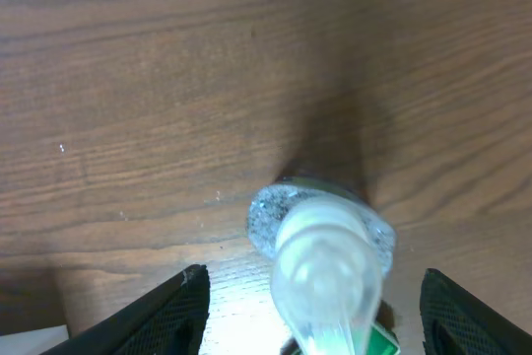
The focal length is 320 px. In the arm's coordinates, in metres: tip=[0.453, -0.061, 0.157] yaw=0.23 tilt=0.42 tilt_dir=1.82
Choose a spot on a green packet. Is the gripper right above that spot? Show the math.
Green packet: pixel (385, 339)
Going straight down, the gripper lands at: (311, 276)
Gap right in the image ≈ 0.055 m
Gap up in the image ≈ -0.092 m
Image right, in the arm's axes = (cos(yaw), sin(yaw)) = (cos(0.23), sin(0.23)) = (0.974, 0.228)
Image up, in the arm's axes = (-sin(yaw), cos(yaw)) = (-0.228, 0.974)
Move = gap right · image right + gap up · image up = 0.055 · (0.974, 0.228) + (-0.092) · (-0.228, 0.974) = (0.075, -0.077) m
Target = tip + move = (0.453, -0.061) + (0.075, -0.077) = (0.528, -0.138) m
Length of the move = √(0.075² + (-0.077)²) = 0.107 m
Lined up (within 0.02 m)? 0.107 ≥ 0.02, so no
